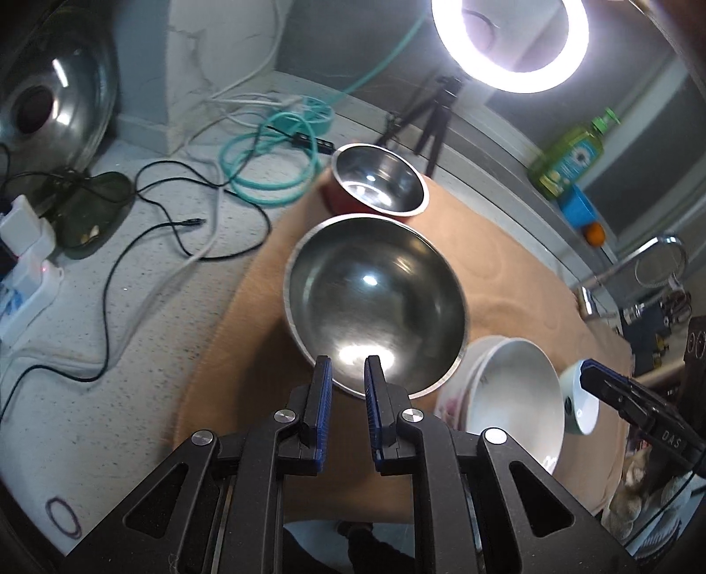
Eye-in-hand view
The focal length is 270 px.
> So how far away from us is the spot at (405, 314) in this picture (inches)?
8.8 inches
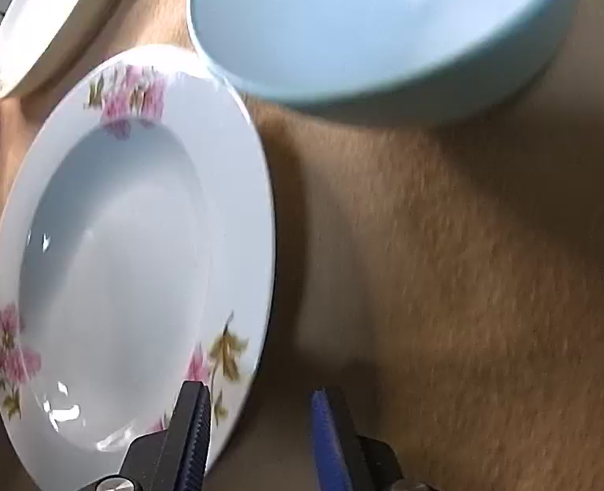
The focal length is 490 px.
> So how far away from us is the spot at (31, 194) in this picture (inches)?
9.3 inches
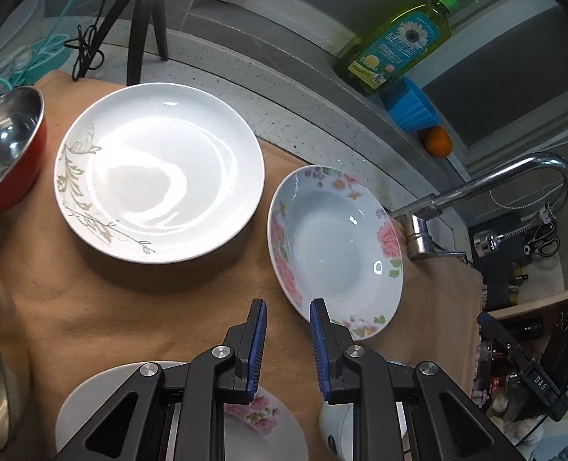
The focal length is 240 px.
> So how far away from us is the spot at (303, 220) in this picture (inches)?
9.5 inches
